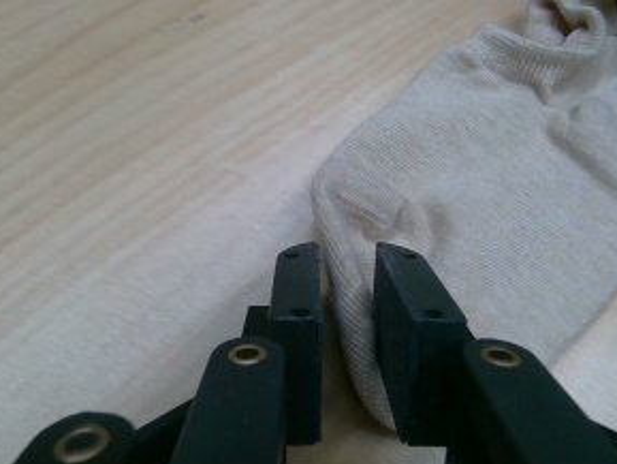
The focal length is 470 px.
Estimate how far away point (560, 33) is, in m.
0.16
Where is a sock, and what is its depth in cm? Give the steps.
Location: (526, 167)
Edges: (410, 88), (614, 292)
Size in pixels = sqrt((614 - 410)^2 + (292 - 88)^2) = 288 px
Actual size ≈ 7.9 cm
Depth = focal length * actual size / size in pixels = 470 * 7.9 / 288 = 12.9 cm
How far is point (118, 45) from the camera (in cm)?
15.0
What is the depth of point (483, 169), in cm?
12.6
